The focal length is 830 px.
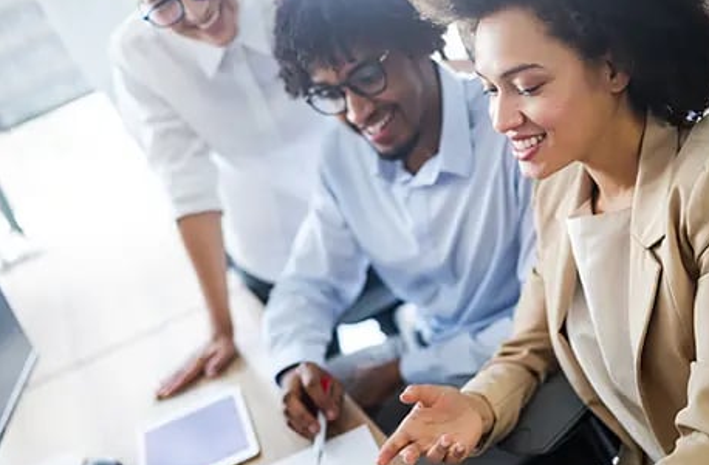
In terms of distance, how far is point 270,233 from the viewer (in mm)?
1849

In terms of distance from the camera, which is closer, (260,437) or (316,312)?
(260,437)

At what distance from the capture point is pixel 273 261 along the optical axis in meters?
1.88

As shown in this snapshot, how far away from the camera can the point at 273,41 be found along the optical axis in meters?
1.44

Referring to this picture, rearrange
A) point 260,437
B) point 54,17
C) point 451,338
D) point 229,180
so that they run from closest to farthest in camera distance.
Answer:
point 260,437
point 451,338
point 229,180
point 54,17

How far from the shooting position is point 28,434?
4.89 ft

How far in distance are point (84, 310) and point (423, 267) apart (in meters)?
0.93

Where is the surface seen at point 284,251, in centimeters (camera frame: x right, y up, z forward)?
(-16, -4, 186)

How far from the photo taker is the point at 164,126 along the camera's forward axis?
1.68 m

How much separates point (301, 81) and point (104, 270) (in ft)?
3.64

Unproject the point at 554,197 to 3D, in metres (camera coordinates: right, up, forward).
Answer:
(0.26, 0.05, 1.10)

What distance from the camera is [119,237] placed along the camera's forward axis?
246cm

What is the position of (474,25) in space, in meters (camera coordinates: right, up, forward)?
(0.13, 0.22, 0.92)

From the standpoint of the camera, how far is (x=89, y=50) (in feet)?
8.28

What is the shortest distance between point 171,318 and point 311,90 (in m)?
0.70

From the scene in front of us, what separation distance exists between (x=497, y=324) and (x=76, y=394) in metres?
0.81

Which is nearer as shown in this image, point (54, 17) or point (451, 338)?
point (451, 338)

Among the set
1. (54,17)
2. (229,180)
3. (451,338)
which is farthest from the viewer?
(54,17)

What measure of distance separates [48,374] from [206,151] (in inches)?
22.4

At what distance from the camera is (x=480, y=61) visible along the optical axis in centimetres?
91

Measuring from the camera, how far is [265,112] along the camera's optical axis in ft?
5.44

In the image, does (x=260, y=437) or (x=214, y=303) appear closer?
(x=260, y=437)

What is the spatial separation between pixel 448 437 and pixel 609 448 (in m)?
0.27
